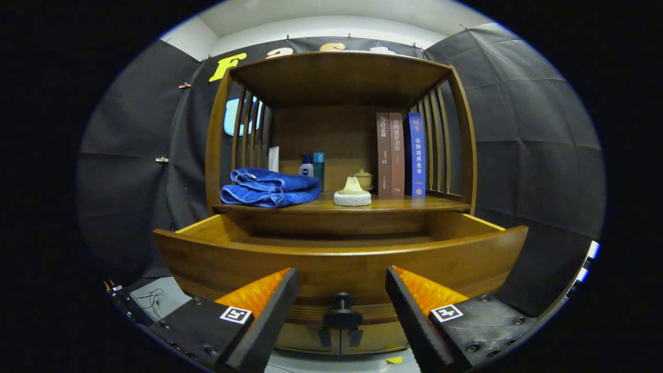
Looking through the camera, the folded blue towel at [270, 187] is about 34 centimeters away.
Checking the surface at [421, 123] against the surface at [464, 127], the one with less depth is the surface at [464, 127].
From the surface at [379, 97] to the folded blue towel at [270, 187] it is 48 centimeters.
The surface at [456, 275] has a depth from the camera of 14 centimeters.
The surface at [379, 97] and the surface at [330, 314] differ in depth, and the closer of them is the surface at [330, 314].
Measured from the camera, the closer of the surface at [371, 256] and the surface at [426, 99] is the surface at [371, 256].
